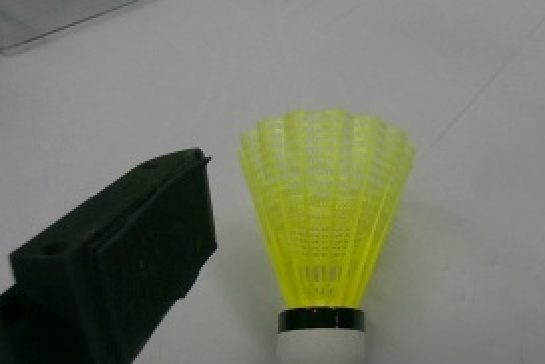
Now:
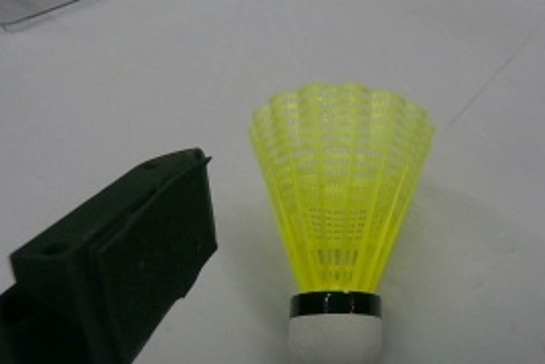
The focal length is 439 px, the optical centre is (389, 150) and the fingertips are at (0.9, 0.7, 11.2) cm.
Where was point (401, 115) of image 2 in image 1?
[382, 138]
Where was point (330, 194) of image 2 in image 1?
[315, 213]
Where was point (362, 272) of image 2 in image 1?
[347, 288]
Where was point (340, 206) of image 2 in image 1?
[325, 224]
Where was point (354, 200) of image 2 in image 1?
[338, 219]
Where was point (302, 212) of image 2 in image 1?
[289, 231]
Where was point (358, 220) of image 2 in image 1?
[343, 237]
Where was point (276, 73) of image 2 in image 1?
[266, 94]
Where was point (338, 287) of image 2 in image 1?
[324, 303]
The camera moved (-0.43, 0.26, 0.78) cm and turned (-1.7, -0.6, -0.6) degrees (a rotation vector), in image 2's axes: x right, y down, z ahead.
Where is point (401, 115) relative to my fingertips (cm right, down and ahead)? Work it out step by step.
Match in image 1: (382, 138)
Lens distortion: small
Without the rotation = (382, 138) rotated by (1.7, 0.6, 0.6) degrees = (387, 125)
Parallax in x = 387 − 401 = -14 px
Pixels from centre = 387 − 389 = -2 px
Depth = (focal length × move right − pixels from centre × move ahead) / parallax = (439 × (-0.43) − (-2) × 0.78) / (-14) = (-188.77 − (-1.56)) / (-14) = -187.21 / (-14) = 13.4 cm
Right of the camera = (x − centre x) × depth / focal length = (401 − 389) × 13.4 / 439 = 0.4 cm
Down from the camera = (y − centre y) × depth / focal length = (115 − 150) × 13.4 / 439 = -1.1 cm
Offset = (right, down, depth) − fingertips = (0.4, -1.1, 13.4) − (0.9, 0.7, 11.2) = (-0.5, -1.8, 2.2) cm
Between the fingers? no
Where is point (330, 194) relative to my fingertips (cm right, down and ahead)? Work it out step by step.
Match in image 1: (315, 213)
Lens distortion: small
Without the rotation = (315, 213) rotated by (1.7, 0.6, 0.6) degrees = (319, 199)
Parallax in x = 319 − 330 = -11 px
Pixels from centre = 319 − 389 = -70 px
Depth = (focal length × move right − pixels from centre × move ahead) / parallax = (439 × (-0.43) − (-70) × 0.78) / (-11) = (-188.77 − (-54.6)) / (-11) = -134.17 / (-11) = 12.2 cm
Right of the camera = (x − centre x) × depth / focal length = (330 − 389) × 12.2 / 439 = -1.6 cm
Down from the camera = (y − centre y) × depth / focal length = (194 − 150) × 12.2 / 439 = 1.2 cm
Offset = (right, down, depth) − fingertips = (-1.6, 1.2, 12.2) − (0.9, 0.7, 11.2) = (-2.5, 0.5, 1.0) cm
Between the fingers? maybe
